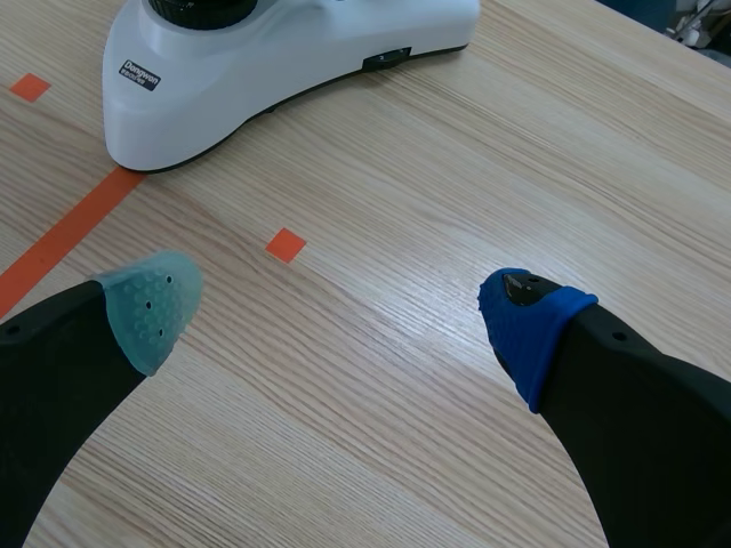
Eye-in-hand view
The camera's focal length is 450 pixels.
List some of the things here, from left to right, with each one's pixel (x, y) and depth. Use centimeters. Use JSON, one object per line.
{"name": "orange tape square", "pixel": [30, 87], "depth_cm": 30.9}
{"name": "orange tape strip", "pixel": [34, 264], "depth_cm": 26.3}
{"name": "white microscope base", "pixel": [171, 94], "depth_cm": 25.6}
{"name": "orange tape square", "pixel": [286, 246], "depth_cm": 29.2}

